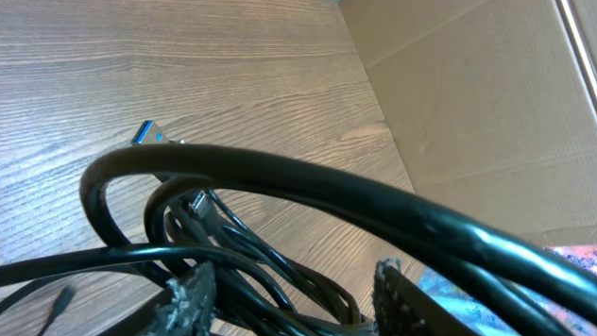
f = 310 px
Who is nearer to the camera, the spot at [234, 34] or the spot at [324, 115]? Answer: the spot at [234, 34]
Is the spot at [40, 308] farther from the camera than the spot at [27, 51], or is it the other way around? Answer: the spot at [27, 51]
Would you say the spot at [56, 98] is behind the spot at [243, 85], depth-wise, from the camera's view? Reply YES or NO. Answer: NO
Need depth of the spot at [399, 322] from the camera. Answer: 2.9 in
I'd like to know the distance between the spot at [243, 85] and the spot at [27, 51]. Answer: 11.7 in
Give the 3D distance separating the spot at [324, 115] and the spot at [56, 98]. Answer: 19.3 in
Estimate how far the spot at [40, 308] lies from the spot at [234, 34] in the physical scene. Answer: 19.5 in
